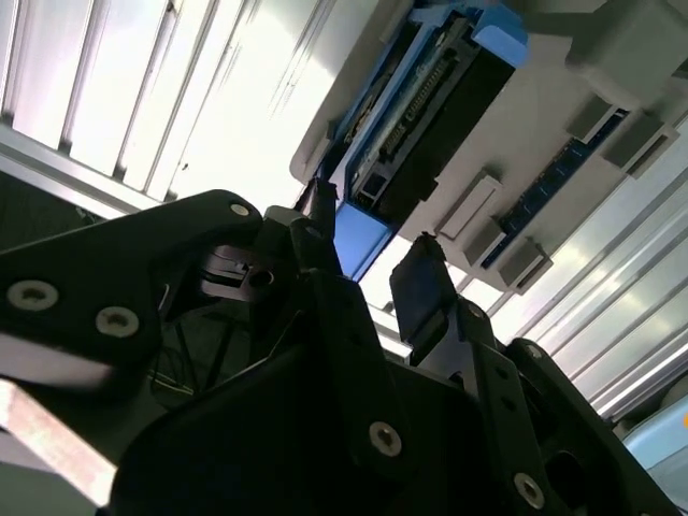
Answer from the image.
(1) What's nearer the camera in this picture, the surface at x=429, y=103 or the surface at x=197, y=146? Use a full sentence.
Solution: When the surface at x=429, y=103 and the surface at x=197, y=146 are compared by distance to the camera, the closer is the surface at x=429, y=103.
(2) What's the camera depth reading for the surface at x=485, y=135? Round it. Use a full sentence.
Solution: The z-distance from the camera to the surface at x=485, y=135 is 11 inches.
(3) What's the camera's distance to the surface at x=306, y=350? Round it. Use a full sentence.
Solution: From the viewpoint of this photo, the surface at x=306, y=350 is 3 inches away.
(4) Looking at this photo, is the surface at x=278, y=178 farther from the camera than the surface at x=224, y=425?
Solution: yes
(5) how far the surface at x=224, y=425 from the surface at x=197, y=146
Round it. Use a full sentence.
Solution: The straight-line distance between the surface at x=224, y=425 and the surface at x=197, y=146 is 11 inches.
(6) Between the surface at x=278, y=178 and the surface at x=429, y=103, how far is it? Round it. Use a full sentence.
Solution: Measured point to point, the surface at x=429, y=103 and the surface at x=278, y=178 are 8 inches apart.
